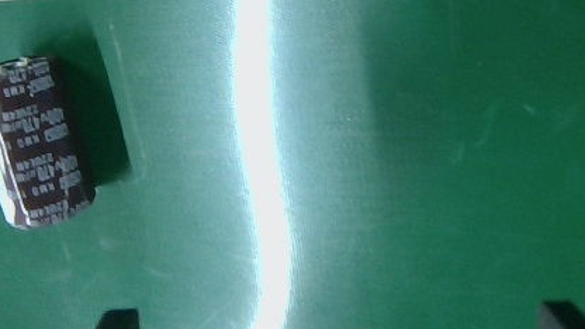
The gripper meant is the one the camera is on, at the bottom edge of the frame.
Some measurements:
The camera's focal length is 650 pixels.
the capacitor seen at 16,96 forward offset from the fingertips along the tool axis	5.6 cm
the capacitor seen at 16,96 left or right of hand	left
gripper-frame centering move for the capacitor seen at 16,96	left: 10.0 cm / up: 4.8 cm
